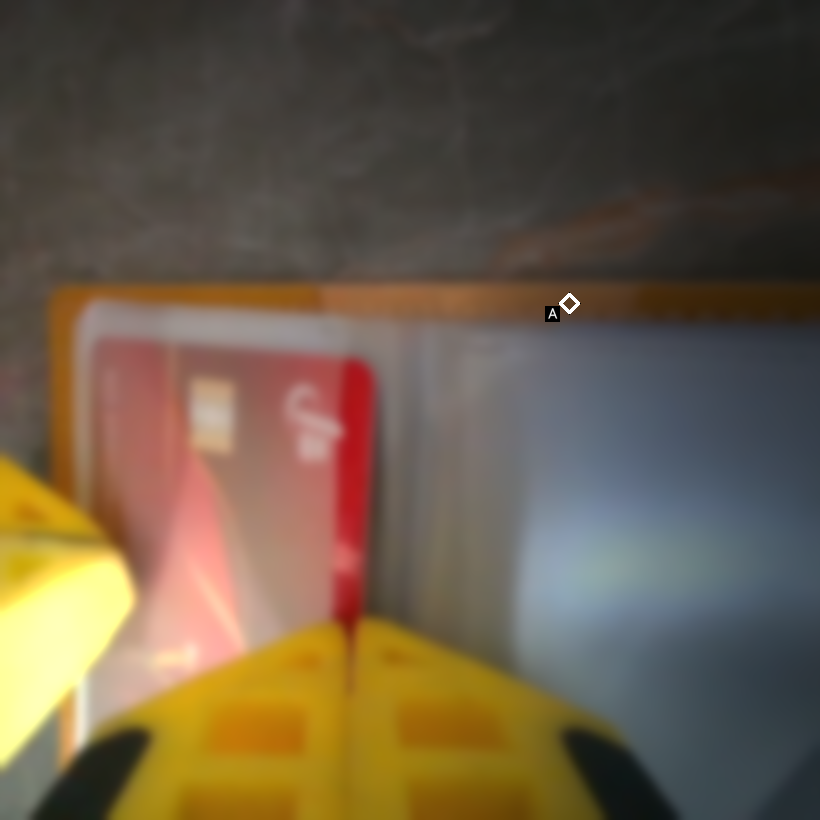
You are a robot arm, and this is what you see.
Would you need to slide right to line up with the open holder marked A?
Yes.
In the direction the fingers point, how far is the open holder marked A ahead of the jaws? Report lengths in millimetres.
~8 mm.
